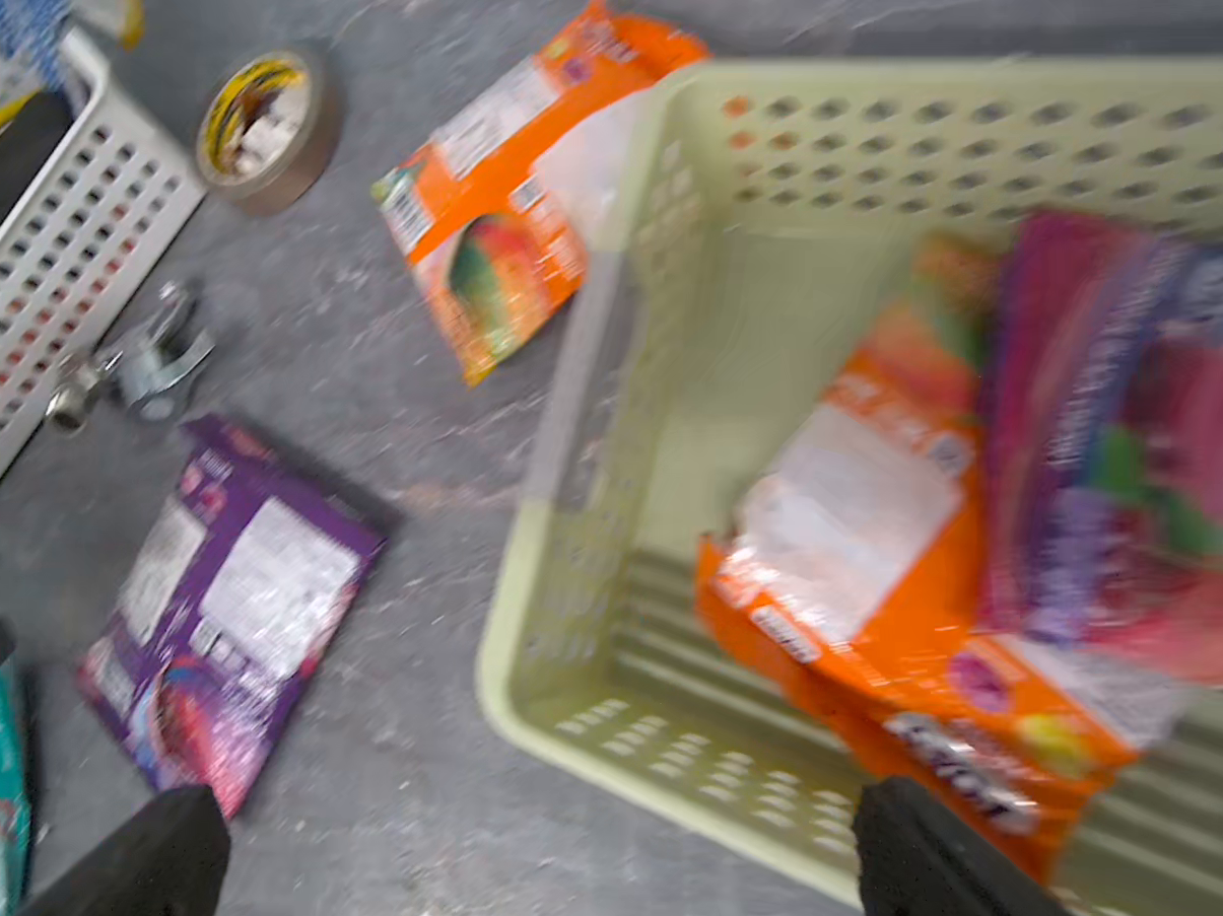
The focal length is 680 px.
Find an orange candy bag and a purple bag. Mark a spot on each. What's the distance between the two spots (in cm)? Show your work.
Orange candy bag: pixel (495, 202), depth ~ 31.0 cm
Purple bag: pixel (259, 553), depth ~ 32.6 cm
Difference across the image ~ 18.9 cm
Depth difference = 32.6 - 31.0 = 1.6 cm
Total distance = sqrt(difference across the image**2 + depth difference**2) = sqrt(18.9**2 + 1.6**2) = 19.0 cm
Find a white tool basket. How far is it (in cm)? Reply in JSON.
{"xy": [96, 219], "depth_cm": 39.7}
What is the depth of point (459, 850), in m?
0.282
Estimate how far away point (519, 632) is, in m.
0.207
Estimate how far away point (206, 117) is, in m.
0.423
